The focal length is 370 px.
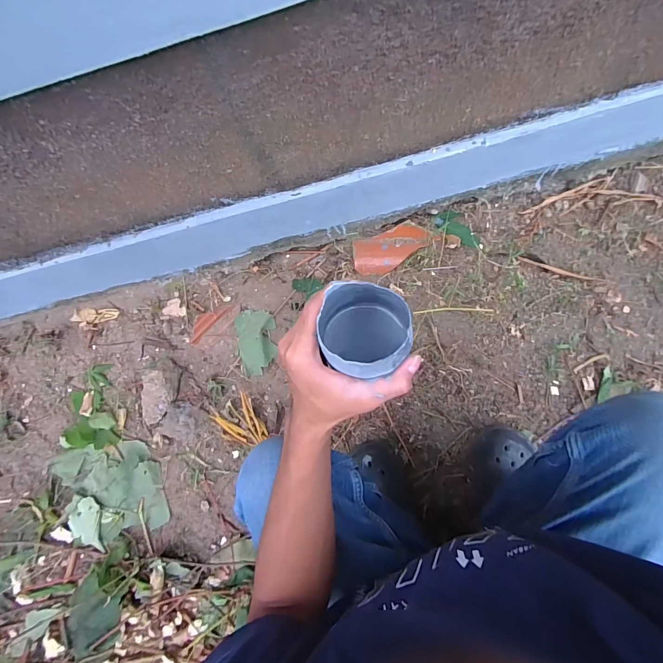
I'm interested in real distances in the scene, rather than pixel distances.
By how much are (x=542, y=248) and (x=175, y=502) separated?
3.097ft

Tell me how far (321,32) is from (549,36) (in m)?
0.290

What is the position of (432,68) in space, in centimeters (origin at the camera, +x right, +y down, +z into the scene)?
(12.5, -32.7, 46.1)

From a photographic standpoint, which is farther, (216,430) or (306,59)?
(216,430)

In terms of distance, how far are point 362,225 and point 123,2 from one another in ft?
1.777

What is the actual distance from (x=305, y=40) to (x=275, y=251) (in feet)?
1.520

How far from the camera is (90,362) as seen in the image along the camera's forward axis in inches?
33.57

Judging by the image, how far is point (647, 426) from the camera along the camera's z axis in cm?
35.9

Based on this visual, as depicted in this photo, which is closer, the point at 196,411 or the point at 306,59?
the point at 306,59

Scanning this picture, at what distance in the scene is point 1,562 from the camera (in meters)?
0.820

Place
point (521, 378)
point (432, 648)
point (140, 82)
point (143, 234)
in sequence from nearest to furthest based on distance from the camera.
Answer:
point (432, 648) → point (140, 82) → point (143, 234) → point (521, 378)

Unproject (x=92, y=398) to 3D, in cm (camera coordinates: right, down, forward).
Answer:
(-54.4, 15.3, 84.5)

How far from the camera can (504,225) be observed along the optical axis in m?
0.809

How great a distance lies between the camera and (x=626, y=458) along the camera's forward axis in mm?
364

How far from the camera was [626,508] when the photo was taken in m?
0.365

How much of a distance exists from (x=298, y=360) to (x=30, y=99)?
407 mm

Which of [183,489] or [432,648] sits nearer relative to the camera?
[432,648]

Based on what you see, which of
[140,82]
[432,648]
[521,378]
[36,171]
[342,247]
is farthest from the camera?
[342,247]

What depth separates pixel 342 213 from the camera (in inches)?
28.39

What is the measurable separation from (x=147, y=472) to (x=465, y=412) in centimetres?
67.7

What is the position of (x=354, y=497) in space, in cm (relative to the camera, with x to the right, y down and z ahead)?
(2.8, 19.8, 44.3)

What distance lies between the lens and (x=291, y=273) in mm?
858

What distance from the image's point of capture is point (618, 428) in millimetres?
372
